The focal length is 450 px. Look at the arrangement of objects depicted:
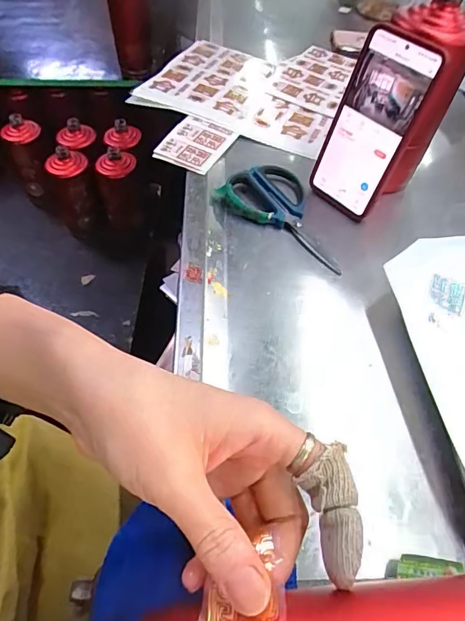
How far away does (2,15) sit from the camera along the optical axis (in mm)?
1206

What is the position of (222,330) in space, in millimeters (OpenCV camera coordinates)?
(-9, 17, 388)

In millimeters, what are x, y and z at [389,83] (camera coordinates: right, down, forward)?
(149, -216, 424)

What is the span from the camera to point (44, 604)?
1.016 ft

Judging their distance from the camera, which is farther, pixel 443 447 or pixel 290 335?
pixel 290 335

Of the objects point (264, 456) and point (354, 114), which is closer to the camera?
point (264, 456)

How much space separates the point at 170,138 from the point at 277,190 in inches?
5.97

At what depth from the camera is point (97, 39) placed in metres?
1.113

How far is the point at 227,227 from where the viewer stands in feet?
1.548

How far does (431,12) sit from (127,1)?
28.41 inches

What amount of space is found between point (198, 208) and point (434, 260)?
0.797 ft

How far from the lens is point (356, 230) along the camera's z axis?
0.489 m

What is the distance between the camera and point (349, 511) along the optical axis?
0.195 m

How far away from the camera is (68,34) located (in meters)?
1.136

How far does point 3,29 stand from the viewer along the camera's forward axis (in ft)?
3.901

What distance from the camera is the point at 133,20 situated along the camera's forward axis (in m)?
0.919

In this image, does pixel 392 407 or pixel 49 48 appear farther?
pixel 49 48

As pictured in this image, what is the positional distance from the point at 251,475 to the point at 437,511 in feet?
0.564

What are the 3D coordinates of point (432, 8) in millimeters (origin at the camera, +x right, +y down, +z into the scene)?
(187, -283, 417)

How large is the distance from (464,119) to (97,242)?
738 millimetres

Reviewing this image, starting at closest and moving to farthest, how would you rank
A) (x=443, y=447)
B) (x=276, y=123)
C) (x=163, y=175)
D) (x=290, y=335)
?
(x=443, y=447) < (x=290, y=335) < (x=276, y=123) < (x=163, y=175)

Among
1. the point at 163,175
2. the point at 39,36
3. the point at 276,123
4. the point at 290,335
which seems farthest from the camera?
the point at 39,36

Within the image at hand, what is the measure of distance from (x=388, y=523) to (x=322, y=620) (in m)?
0.153
